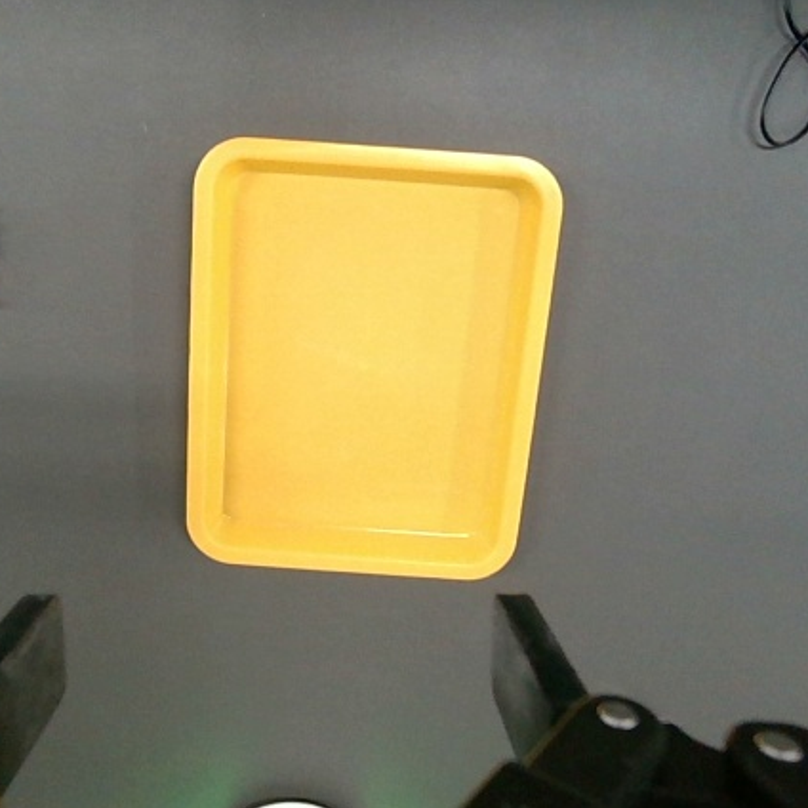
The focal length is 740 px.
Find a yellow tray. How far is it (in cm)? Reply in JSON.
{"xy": [372, 282], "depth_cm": 57.1}
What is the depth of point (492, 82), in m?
0.537
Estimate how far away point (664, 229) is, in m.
0.558
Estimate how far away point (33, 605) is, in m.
0.144
